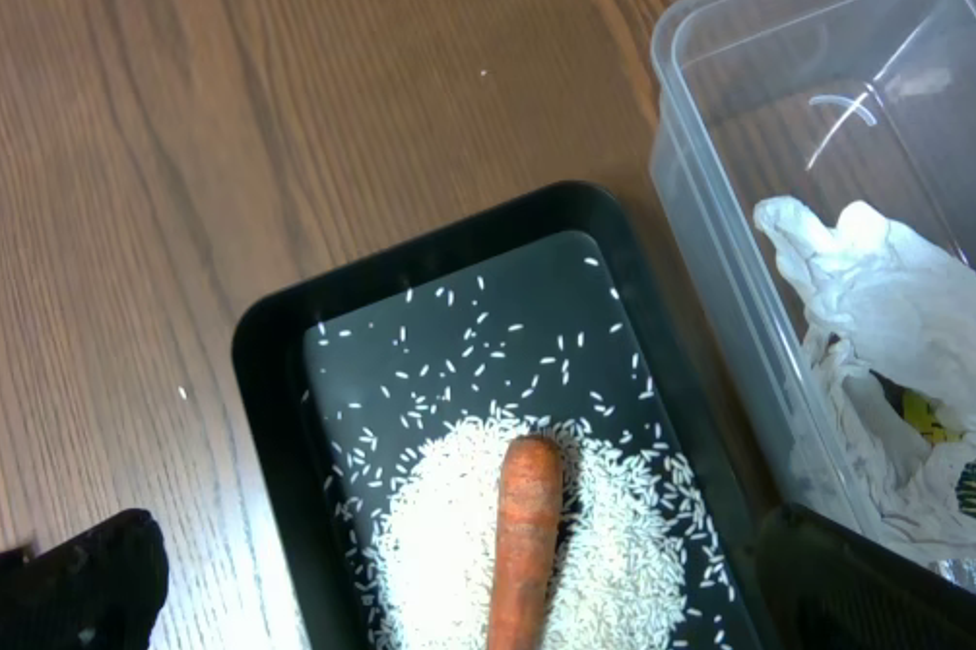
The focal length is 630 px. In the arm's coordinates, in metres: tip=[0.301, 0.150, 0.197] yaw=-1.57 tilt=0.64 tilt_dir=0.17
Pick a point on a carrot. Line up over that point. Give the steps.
Carrot: pixel (530, 495)
Going straight down, the gripper lands at: (504, 469)
Gap right in the picture ≈ 0.011 m
Gap up in the picture ≈ -0.010 m
Picture right, in the arm's axes = (cos(yaw), sin(yaw)) = (cos(-1.57), sin(-1.57)) = (0.001, -1.000)
Picture up, in the arm's axes = (-sin(yaw), cos(yaw)) = (1.000, 0.001)
Move = gap right × picture right + gap up × picture up = 0.011 × (0.001, -1.000) + (-0.010) × (1.000, 0.001) = (-0.010, -0.011) m
Goal = tip + move = (0.301, 0.150) + (-0.010, -0.011) = (0.291, 0.139) m
Length of the move = √((-0.010)² + (-0.011)²) = 0.015 m
Lined up before the move (within 0.02 m)? 0.015 < 0.02, so yes
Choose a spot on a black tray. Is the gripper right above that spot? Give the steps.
Black tray: pixel (309, 369)
Going straight down, the gripper lands at: (504, 469)
Gap right in the picture ≈ -0.099 m
Gap up in the picture ≈ 0.046 m
Picture right, in the arm's axes = (cos(yaw), sin(yaw)) = (cos(-1.57), sin(-1.57)) = (0.001, -1.000)
Picture up, in the arm's axes = (-sin(yaw), cos(yaw)) = (1.000, 0.001)
Move = gap right × picture right + gap up × picture up = -0.099 × (0.001, -1.000) + 0.046 × (1.000, 0.001) = (0.046, 0.099) m
Goal = tip + move = (0.301, 0.150) + (0.046, 0.099) = (0.347, 0.249) m
Length of the move = √(0.046² + 0.099²) = 0.109 m
Lined up (within 0.02 m)? 0.109 ≥ 0.02, so no
